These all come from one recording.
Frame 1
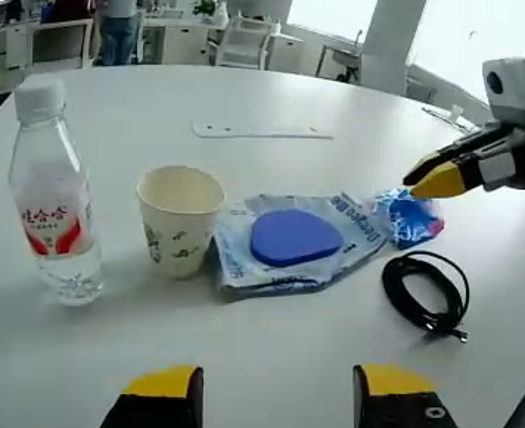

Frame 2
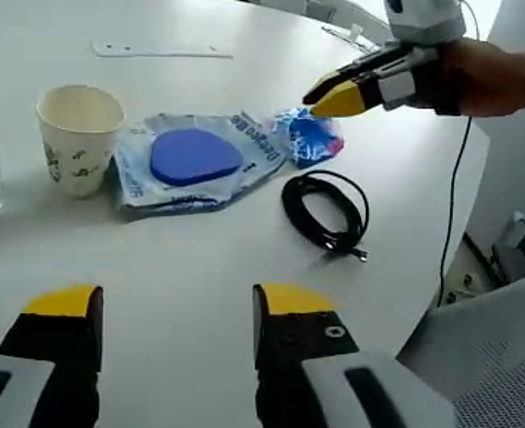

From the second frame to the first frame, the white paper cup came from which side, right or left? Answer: left
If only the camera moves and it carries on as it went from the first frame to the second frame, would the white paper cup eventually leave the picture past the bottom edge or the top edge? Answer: the top edge
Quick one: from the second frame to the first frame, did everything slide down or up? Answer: down
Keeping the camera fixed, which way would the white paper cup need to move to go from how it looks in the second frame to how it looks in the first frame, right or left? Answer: right
